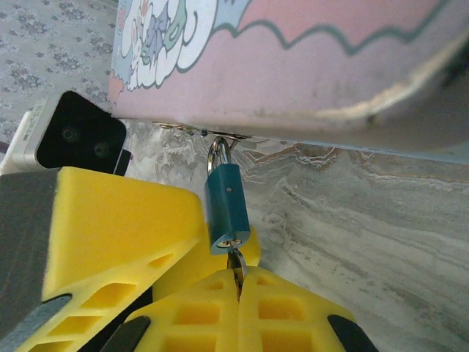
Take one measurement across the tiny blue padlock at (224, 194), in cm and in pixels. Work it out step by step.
Real span ≈ 1.3 cm
Opposite edges: (206, 197), (243, 193)
Apparent span = sqrt((243 - 206)^2 + (197 - 193)^2) = 37 px
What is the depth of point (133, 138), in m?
0.422
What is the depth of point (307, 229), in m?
0.127
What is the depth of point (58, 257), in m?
0.065
